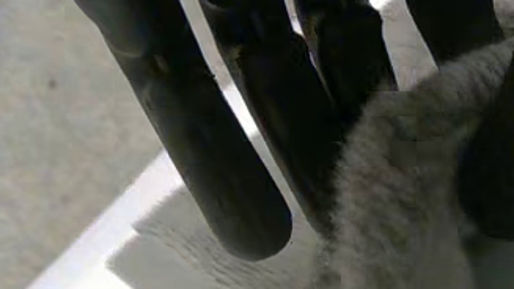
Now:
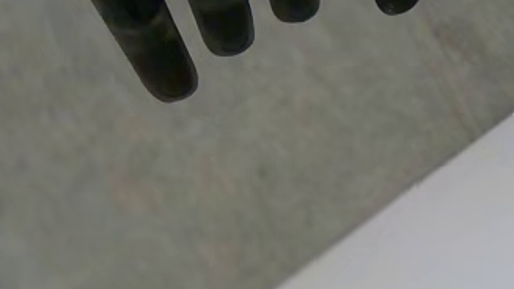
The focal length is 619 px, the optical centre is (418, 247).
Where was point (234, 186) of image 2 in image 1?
[21, 103]
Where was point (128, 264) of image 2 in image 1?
out of view
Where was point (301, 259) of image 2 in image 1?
[123, 177]
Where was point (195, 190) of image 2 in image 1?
out of view
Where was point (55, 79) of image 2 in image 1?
out of view
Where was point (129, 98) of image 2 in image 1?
out of view
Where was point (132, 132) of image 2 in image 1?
out of view
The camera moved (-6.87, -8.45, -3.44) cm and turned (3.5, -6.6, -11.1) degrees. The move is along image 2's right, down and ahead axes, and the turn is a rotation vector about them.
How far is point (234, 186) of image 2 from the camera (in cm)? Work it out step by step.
In image 1: (21, 103)
Lens distortion: small
Without the rotation = (21, 103) rotated by (-3.5, 6.6, 11.1) degrees = (148, 88)
Shift in y = 88 - 186 = -98 px
Pixels from centre = 88 - 247 = -159 px
Depth = (focal length * move down - pixels from centre * move ahead) / shift = (619 * (-8.45) - (-159) * (-3.44)) / (-98) = (-5230.55 - 546.96) / (-98) = -5777.51 / (-98) = 59.0 cm
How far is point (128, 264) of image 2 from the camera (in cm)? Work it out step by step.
In image 1: out of view, so can't triangulate
Depth: about 56.1 cm
